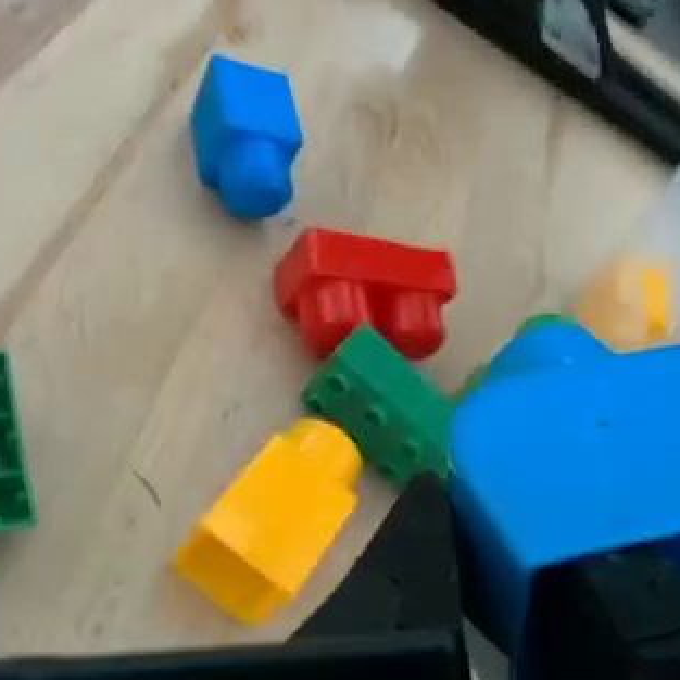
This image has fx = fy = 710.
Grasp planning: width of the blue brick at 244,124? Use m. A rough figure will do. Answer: Side to side, the width of the blue brick at 244,124 is about 0.04 m.
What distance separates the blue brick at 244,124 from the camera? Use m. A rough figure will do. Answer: The blue brick at 244,124 sits 0.25 m from the camera.
